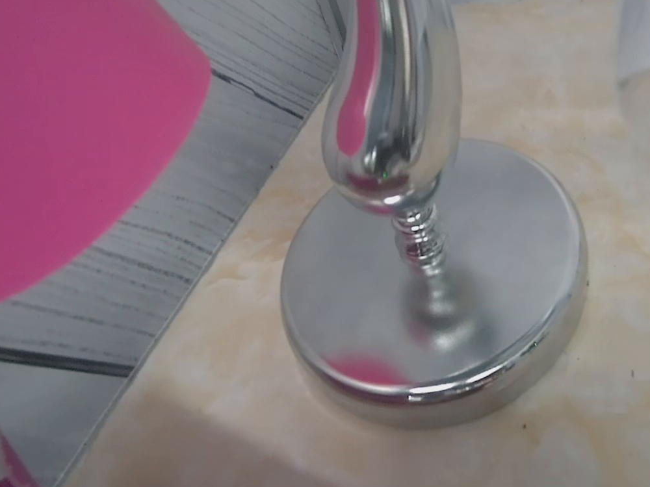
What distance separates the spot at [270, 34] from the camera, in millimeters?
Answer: 387 mm.
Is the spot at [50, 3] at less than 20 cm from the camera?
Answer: Yes.
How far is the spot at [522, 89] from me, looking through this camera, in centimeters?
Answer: 27.1 cm.
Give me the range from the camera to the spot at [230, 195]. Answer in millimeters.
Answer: 361 mm.
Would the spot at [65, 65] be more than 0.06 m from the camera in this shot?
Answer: Yes.
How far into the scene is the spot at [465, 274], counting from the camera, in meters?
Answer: 0.181 m.
